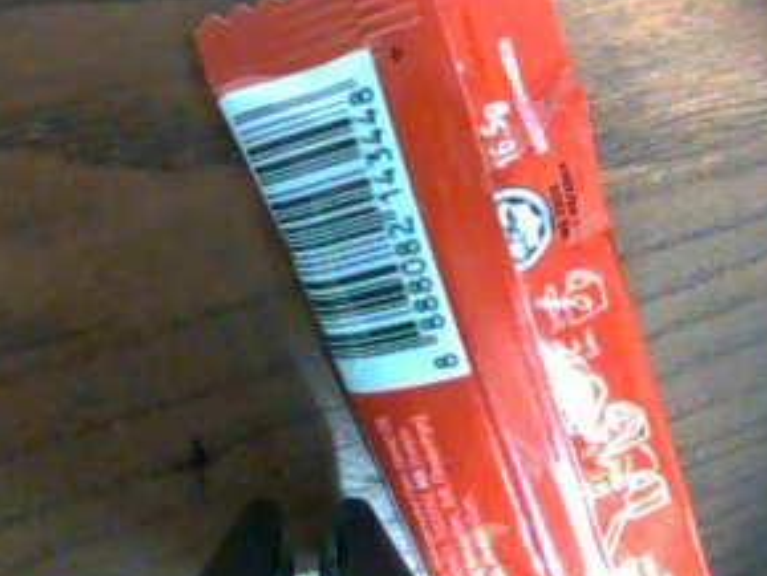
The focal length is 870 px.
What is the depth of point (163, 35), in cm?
8.6
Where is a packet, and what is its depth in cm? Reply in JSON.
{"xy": [391, 80], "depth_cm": 8.0}
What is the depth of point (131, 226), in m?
0.088
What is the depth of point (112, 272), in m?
0.088
